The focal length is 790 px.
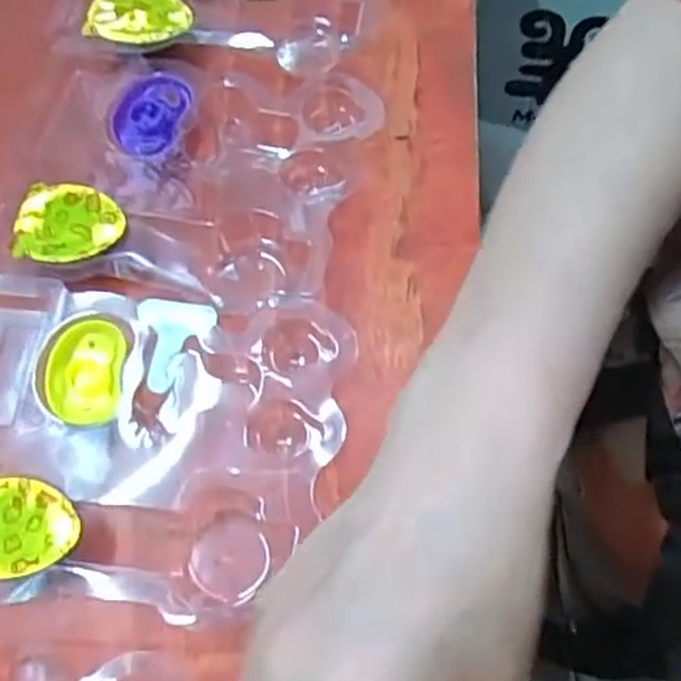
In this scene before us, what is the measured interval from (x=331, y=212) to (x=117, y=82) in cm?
14.3

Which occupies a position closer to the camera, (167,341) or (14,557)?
(14,557)

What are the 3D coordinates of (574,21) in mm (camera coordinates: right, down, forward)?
(182, -246, 612)

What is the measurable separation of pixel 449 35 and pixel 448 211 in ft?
0.388

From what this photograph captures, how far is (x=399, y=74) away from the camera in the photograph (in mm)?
416

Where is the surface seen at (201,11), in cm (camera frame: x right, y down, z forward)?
(-7.3, -17.3, 42.9)

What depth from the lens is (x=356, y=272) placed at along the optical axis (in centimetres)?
37.3

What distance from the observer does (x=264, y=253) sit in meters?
0.372

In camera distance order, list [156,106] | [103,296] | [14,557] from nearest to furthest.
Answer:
[14,557] < [103,296] < [156,106]

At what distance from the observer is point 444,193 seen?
0.386 metres

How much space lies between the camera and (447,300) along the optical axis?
1.205ft

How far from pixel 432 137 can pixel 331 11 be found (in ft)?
0.304

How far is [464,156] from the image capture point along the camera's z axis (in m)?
0.399

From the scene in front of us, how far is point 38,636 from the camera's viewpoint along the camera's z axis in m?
0.313

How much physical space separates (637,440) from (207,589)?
7.55 inches

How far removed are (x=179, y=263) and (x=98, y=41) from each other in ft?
0.452

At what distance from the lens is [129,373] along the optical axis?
0.338 meters

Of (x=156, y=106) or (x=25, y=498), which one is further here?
(x=156, y=106)

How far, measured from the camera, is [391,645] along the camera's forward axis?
0.640 feet

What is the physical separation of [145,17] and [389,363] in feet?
0.746

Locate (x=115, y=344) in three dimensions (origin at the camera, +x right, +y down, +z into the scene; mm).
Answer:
(-98, 2, 353)

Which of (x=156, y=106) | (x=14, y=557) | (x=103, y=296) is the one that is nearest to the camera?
(x=14, y=557)

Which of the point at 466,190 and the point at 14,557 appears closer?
the point at 14,557
